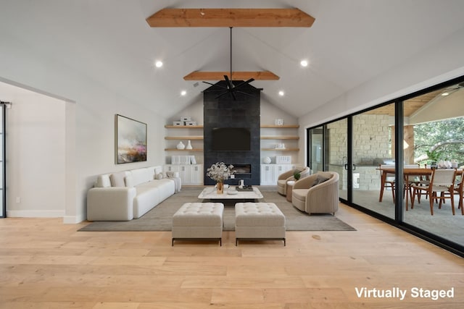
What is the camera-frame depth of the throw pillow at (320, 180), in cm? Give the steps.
Opposite edges: (311, 186), (329, 179)
Physical span across the view ≈ 39.8 cm
Span in the image = √((329 - 311)² + (186 - 179)²) = 19 px
Focal length ≈ 210 px
Depth = focal length · physical span / span in the image = 210 · 39.8 / 19 = 439.9 cm
